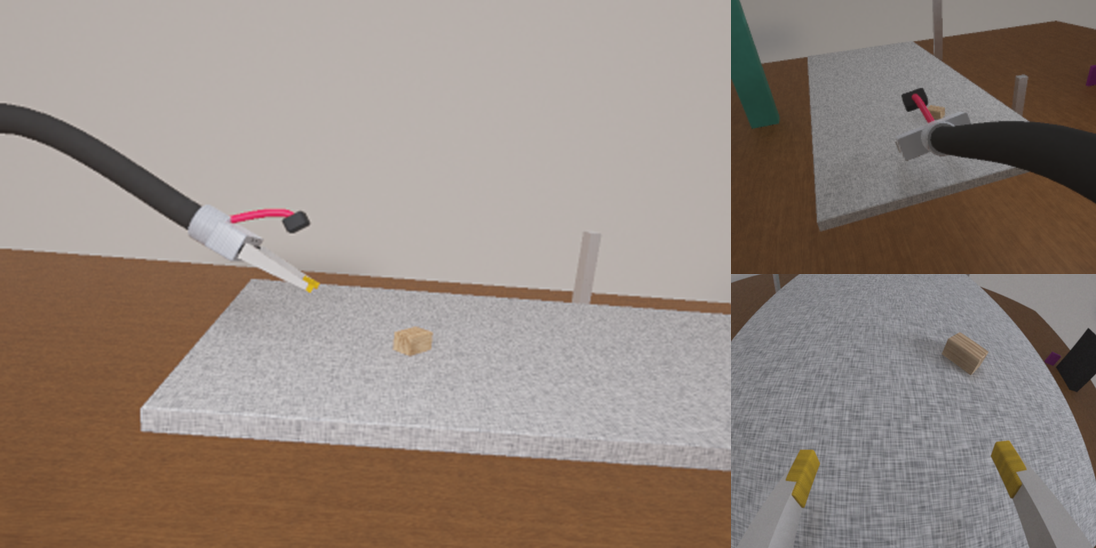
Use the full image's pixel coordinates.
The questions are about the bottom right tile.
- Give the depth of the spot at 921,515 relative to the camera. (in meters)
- 0.132 m.
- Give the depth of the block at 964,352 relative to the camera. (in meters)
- 0.221 m.
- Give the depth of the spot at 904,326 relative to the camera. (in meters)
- 0.270 m.
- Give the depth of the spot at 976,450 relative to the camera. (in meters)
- 0.177 m.
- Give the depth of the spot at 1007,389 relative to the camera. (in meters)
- 0.242 m.
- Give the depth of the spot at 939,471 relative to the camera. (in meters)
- 0.156 m.
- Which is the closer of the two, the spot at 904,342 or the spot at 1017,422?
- The spot at 1017,422.
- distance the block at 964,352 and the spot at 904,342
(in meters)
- 0.084 m.
